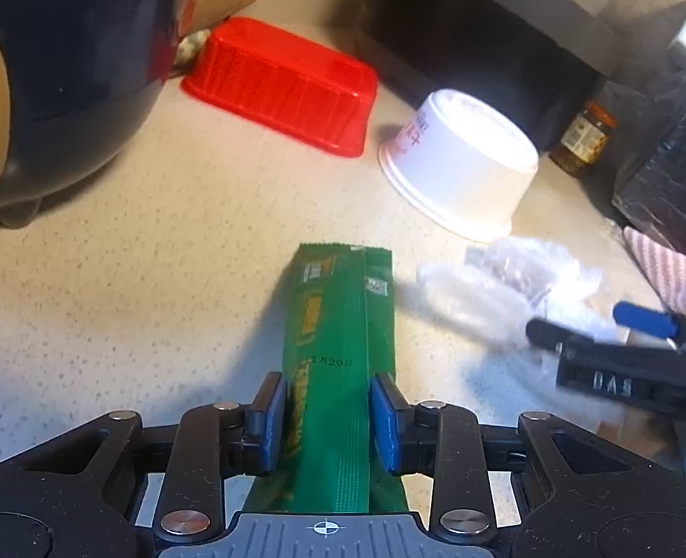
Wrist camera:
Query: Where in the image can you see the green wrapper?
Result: [337, 352]
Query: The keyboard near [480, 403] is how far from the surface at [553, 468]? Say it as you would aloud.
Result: Can't see any keyboard
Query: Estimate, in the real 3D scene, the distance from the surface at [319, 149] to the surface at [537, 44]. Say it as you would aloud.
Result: Twenty-seven centimetres
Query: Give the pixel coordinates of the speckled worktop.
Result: [68, 294]
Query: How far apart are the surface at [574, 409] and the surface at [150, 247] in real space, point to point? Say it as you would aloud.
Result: Twenty-eight centimetres
